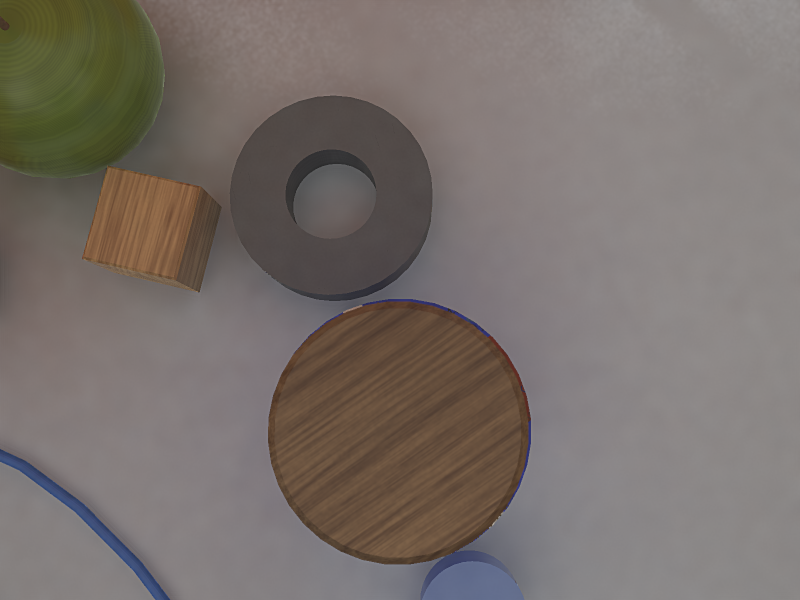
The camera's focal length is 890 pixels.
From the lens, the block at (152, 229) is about 29.8 cm away.
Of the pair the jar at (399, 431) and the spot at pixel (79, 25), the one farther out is the spot at pixel (79, 25).
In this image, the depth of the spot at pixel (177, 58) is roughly 34.0 cm.
